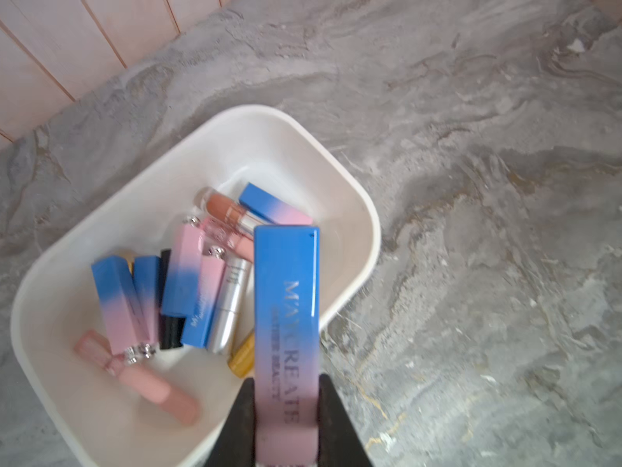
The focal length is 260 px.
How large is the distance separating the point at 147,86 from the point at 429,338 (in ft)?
1.224

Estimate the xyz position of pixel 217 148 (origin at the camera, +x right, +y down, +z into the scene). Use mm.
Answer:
(-81, -68, 218)

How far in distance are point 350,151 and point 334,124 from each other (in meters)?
0.033

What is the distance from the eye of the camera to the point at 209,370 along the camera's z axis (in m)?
0.220

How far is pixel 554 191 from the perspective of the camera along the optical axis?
294mm

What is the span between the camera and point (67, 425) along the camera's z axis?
0.148 m

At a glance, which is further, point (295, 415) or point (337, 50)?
point (337, 50)

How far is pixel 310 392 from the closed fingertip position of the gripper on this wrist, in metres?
0.019

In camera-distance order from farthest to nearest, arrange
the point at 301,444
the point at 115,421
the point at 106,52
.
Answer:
the point at 106,52, the point at 115,421, the point at 301,444

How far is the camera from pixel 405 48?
1.052 feet

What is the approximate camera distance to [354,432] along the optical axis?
0.220 feet

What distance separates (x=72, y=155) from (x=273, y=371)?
0.311 m

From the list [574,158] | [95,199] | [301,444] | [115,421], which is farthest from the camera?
[574,158]

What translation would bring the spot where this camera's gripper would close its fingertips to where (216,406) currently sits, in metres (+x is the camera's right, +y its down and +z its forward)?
(-0.071, 0.085, 0.118)

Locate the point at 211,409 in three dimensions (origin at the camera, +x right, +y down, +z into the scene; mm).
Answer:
(-84, 139, 211)

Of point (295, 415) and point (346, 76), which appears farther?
point (346, 76)

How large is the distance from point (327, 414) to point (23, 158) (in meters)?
0.363

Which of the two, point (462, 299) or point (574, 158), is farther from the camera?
point (574, 158)

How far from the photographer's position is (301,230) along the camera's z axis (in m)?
0.077

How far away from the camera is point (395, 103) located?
0.300 m

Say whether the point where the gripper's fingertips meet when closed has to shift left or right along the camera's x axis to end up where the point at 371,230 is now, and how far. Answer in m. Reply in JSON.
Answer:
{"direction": "right", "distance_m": 0.052}

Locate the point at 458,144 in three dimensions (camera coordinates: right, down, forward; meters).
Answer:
(0.154, -0.088, 0.296)

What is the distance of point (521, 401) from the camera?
23.9 cm

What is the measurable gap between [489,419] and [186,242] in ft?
0.956

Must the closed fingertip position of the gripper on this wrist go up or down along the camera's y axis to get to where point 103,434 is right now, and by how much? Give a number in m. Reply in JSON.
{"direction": "down", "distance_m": 0.077}

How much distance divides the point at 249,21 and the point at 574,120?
0.380 meters

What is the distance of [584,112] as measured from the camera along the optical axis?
32.3 centimetres
